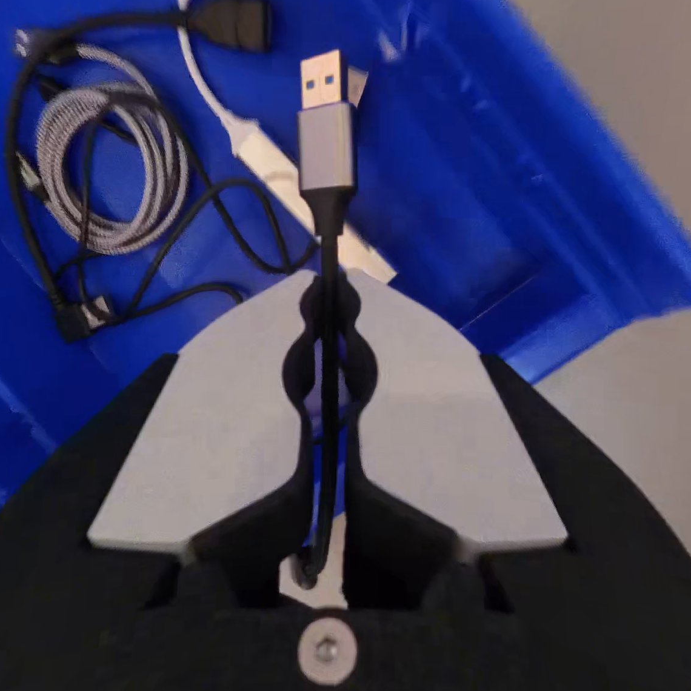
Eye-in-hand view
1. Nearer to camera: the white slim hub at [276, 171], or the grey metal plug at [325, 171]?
grey metal plug
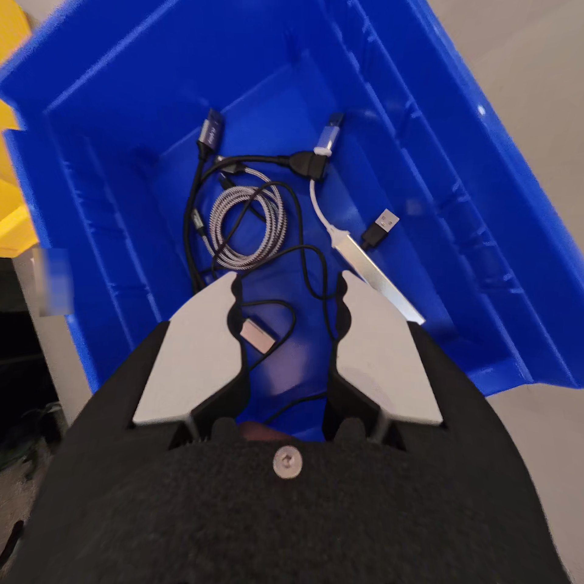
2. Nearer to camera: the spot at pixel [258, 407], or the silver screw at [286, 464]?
silver screw at [286, 464]
